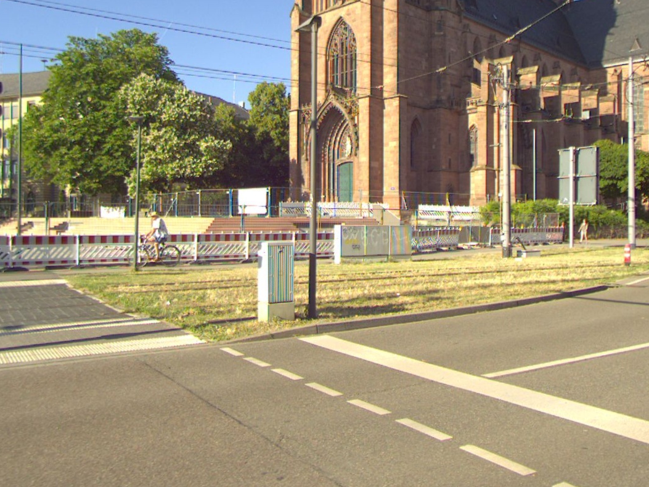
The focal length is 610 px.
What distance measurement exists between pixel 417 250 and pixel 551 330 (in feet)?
64.7

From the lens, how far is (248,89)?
7667 cm

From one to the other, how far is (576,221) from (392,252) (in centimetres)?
2372

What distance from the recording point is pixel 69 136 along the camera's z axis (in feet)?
170

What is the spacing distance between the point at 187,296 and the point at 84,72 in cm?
5003

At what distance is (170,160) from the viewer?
49450 millimetres

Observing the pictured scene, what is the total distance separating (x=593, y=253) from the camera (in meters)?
27.6

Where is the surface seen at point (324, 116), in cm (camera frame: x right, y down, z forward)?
(-1, -1166, 5741)

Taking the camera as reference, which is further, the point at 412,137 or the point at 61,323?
the point at 412,137

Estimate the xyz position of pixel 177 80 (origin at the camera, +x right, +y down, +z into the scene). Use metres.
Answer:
(-14.13, -15.05, 56.97)

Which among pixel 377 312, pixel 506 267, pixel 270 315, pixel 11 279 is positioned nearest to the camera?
pixel 270 315

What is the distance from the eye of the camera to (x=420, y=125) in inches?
2250

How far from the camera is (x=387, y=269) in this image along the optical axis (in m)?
19.8

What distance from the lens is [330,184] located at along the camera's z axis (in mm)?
58299

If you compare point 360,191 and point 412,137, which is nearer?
point 360,191

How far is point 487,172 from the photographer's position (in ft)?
185

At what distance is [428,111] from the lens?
57.2 meters

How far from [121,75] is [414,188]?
28.5 metres

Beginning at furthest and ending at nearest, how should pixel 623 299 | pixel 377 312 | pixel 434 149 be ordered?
pixel 434 149, pixel 623 299, pixel 377 312

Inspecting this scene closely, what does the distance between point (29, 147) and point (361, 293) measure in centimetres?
4723

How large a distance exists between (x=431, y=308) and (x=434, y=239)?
21.9m

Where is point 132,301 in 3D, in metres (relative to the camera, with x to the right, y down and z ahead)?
(-3.75, 1.09, 11.79)

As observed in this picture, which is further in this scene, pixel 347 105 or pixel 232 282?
pixel 347 105
